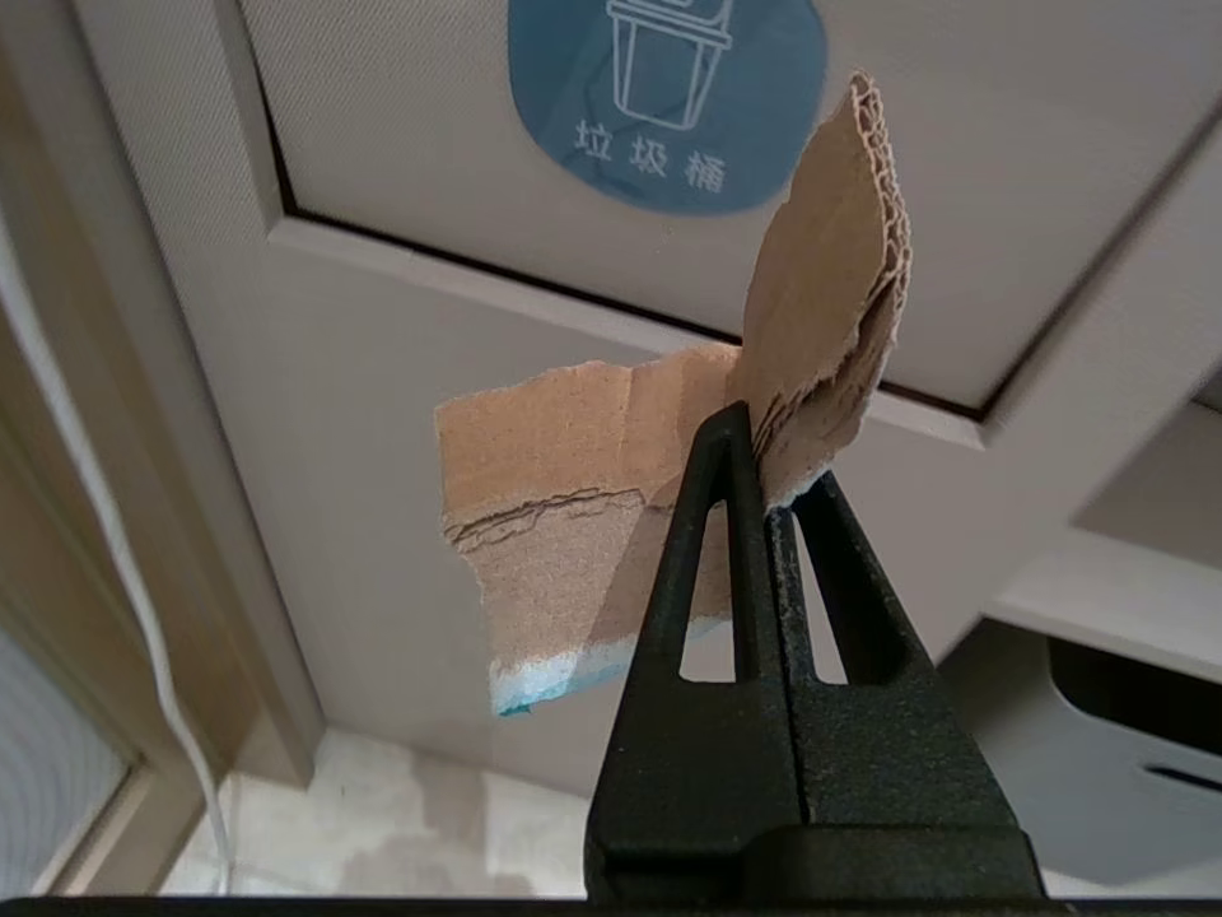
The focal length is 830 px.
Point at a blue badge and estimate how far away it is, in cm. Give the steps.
Position in the image: (665, 87)
Opposite edges: (517, 107), (816, 107)
Apparent span = 816 - 517 = 299 px
Actual span ~ 9.5 cm
Distance from the camera = focal length * actual span / apparent span = 830 * 9.5 / 299 = 26.4 cm
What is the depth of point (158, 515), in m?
0.46
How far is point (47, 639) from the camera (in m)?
0.51
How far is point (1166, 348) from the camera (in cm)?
26.8
